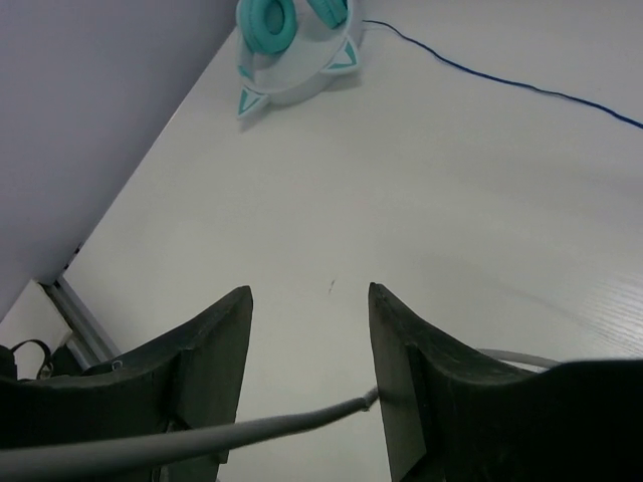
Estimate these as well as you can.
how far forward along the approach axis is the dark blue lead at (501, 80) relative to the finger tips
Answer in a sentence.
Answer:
Depth-wise, along the approach, the dark blue lead at (501, 80) lies in front of the fingers by 10.1 inches.
